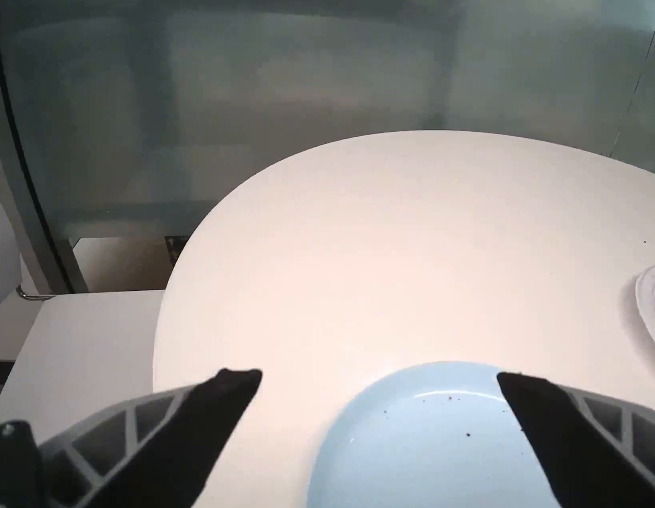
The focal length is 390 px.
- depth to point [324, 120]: 81.6 centimeters.
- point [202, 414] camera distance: 8.9 centimeters.
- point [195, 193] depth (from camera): 89.9 centimeters.
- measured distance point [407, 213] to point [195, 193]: 60.3 centimeters.
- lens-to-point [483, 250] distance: 39.1 centimeters.
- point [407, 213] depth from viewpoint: 44.9 centimeters.
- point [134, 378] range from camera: 59.2 centimeters.
